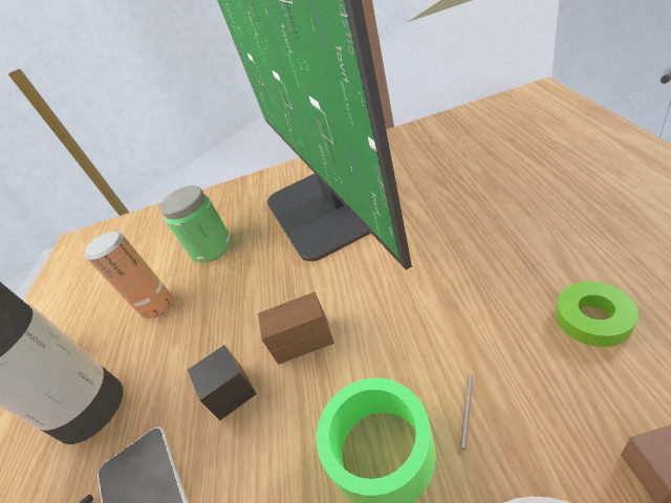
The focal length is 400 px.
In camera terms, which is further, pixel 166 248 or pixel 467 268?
pixel 166 248

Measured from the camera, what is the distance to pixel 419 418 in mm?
344

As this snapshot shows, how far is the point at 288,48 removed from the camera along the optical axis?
1.445ft

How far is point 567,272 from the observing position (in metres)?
0.47

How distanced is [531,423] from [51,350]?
48.1 centimetres

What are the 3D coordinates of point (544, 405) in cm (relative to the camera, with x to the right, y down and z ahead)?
(19.3, 14.2, 37.2)

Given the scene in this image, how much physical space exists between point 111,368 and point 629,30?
5.826ft

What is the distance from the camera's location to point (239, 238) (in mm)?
690

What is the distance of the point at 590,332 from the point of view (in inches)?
15.37

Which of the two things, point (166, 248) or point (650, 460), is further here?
point (166, 248)

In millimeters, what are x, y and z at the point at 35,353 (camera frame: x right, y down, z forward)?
(-302, 103, 405)

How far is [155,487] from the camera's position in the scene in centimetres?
40.2

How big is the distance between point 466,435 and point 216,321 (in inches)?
13.85

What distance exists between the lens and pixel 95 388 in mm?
468

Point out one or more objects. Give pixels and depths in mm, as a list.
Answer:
- can [129, 274]: 541 mm
- monitor [322, 121]: 454 mm
- block [221, 383]: 425 mm

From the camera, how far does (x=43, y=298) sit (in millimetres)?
713

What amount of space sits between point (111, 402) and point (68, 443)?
0.06 meters

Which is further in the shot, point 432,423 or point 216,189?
point 216,189
